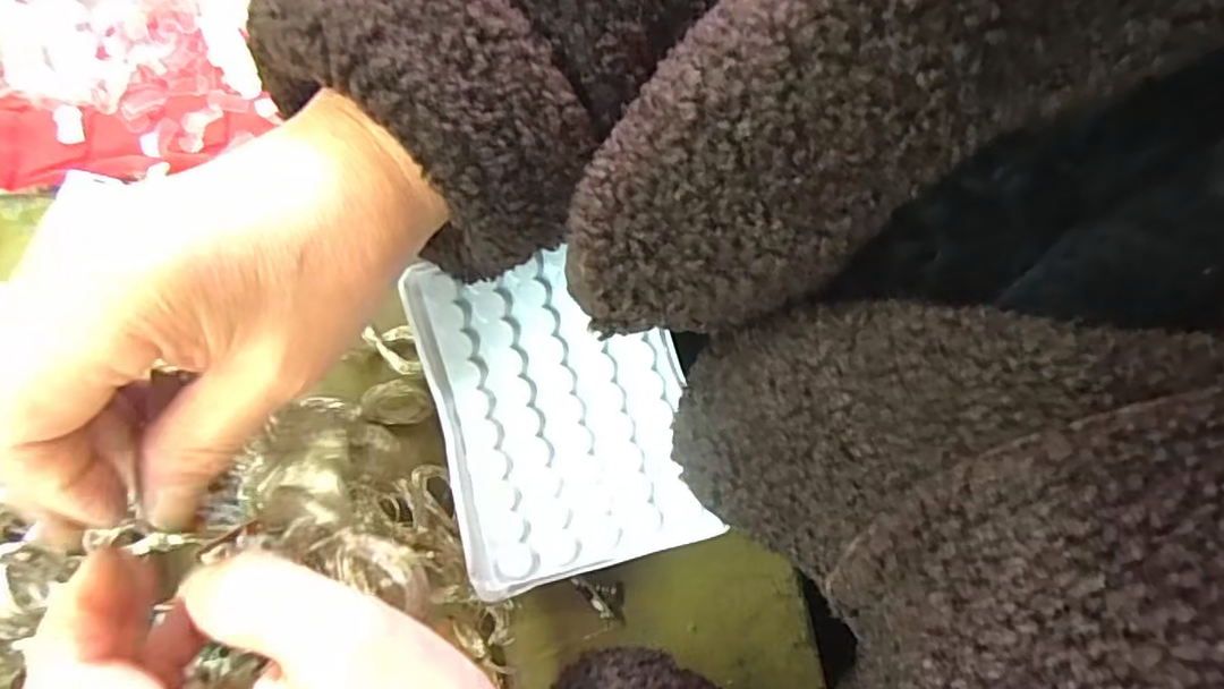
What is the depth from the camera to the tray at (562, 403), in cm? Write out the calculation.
Edge pixels: (419, 264), (513, 597)
Real size parallel to the image plane ≈ 12.9 cm
Size in pixels = √((513 − 419)² + (597 − 264)²) = 346 px
Focal length ≈ 720 px
Distance from the camera = focal length × real size ÷ size in pixels = 720 × 12.9 ÷ 346 = 26.8 cm
